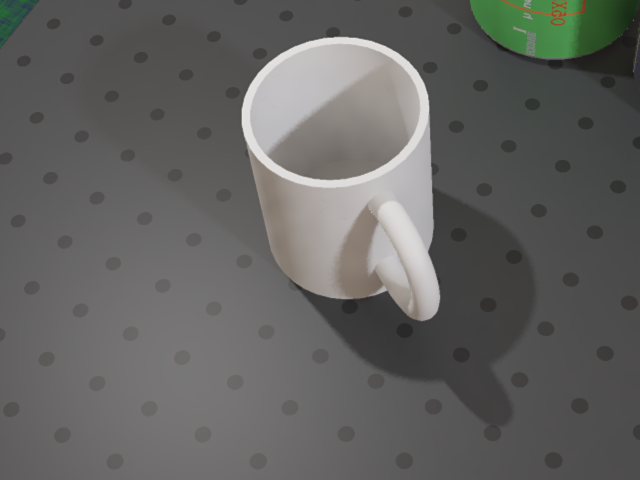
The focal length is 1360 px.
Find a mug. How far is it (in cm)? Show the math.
Pixel: (341, 136)
Edge pixels: (331, 38), (346, 298)
Apparent size = sqrt((346 - 331)^2 + (298 - 38)^2) = 260 px
Physical size: about 10.1 cm
Depth = focal length * physical size / apparent size = 1360 * 10.1 / 260 = 52.8 cm
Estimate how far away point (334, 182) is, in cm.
46.9
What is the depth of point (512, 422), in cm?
50.0
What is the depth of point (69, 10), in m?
0.627
